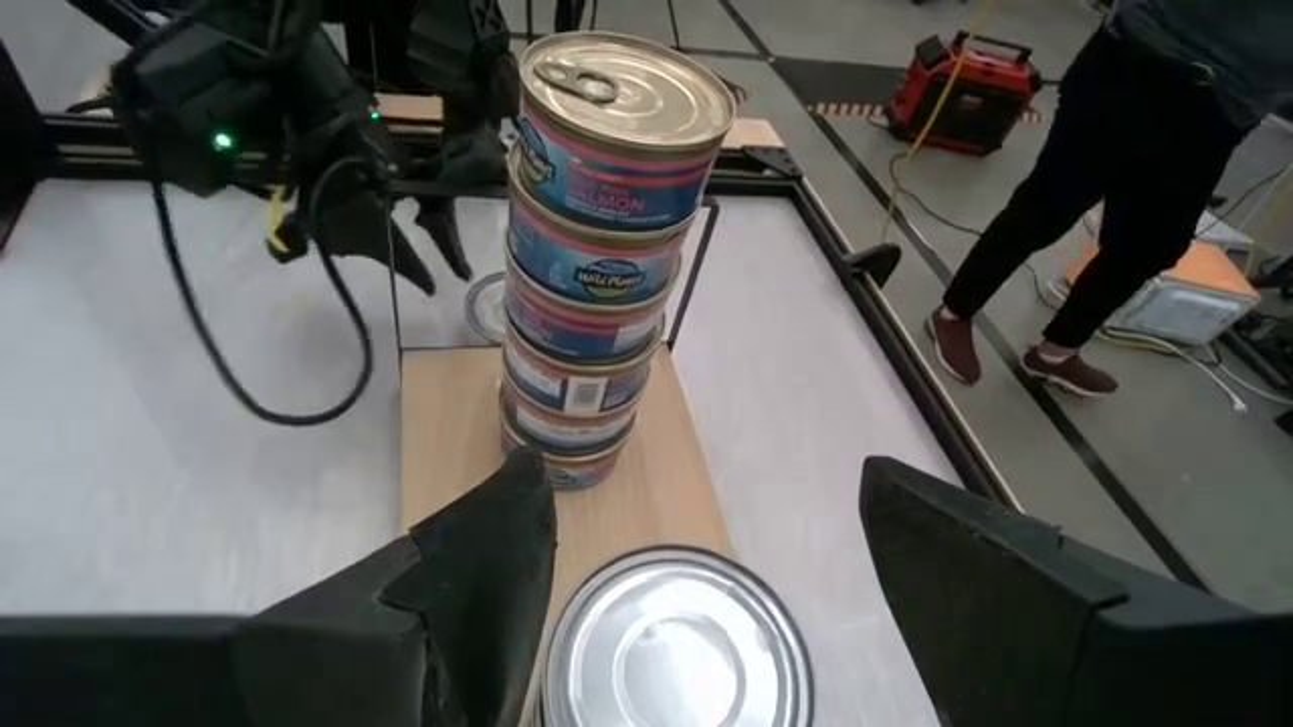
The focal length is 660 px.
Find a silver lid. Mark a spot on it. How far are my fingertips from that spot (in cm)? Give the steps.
Where the fingertips would meet: at (717, 477), depth ≈ 10.9 cm
Silver lid: at (675, 653), depth ≈ 21.2 cm
Forward = object depth − fingertip depth = 21.2 − 10.9 = 10.3 cm
Right of the fingertips ≈ -0.3 cm
Down from the fingertips ≈ 7.5 cm
Distance = √(forward² + right² + down²) = √(10.3² + (-0.3)² + 7.5²) = 12.7 cm
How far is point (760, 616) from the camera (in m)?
0.222
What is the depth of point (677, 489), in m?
0.435
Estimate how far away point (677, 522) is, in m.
0.420
